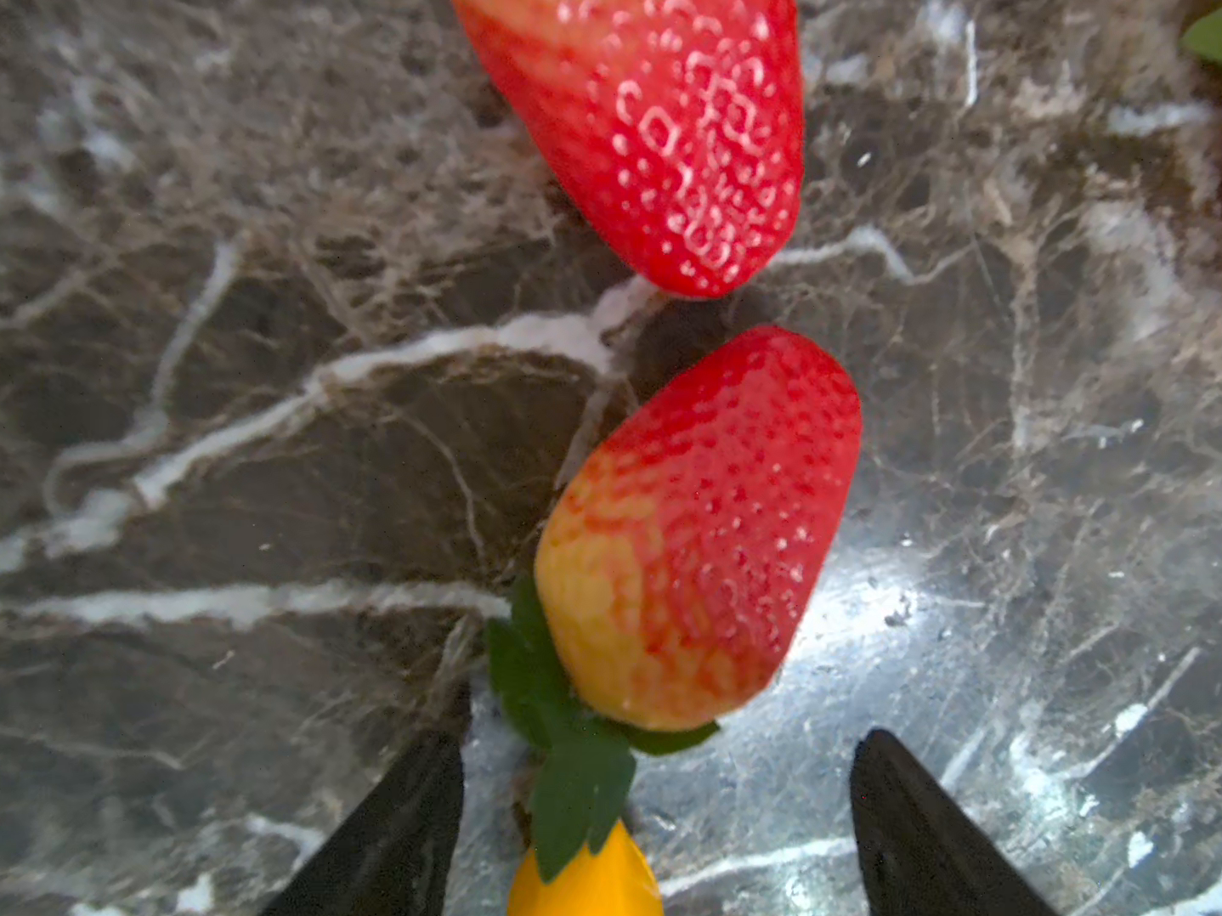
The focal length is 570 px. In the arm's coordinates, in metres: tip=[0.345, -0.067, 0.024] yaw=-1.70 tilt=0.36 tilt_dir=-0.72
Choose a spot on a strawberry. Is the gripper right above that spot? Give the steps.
Strawberry: pixel (696, 530)
Going straight down, the gripper lands at: (634, 706)
Gap right in the picture ≈ 0.003 m
Gap up in the picture ≈ 0.042 m
Picture right, in the arm's axes = (cos(yaw), sin(yaw)) = (cos(-1.70), sin(-1.70)) = (-0.129, -0.992)
Picture up, in the arm's axes = (-sin(yaw), cos(yaw)) = (0.992, -0.129)
Move = gap right * picture right + gap up * picture up = 0.003 * (-0.129, -0.992) + 0.042 * (0.992, -0.129) = (0.041, -0.008) m
Goal = tip + move = (0.345, -0.067) + (0.041, -0.008) = (0.386, -0.075) m
Length of the move = sqrt(0.041^2 + (-0.008)^2) = 0.042 m
Lined up (within 0.02 m)? 0.042 >= 0.02, so no
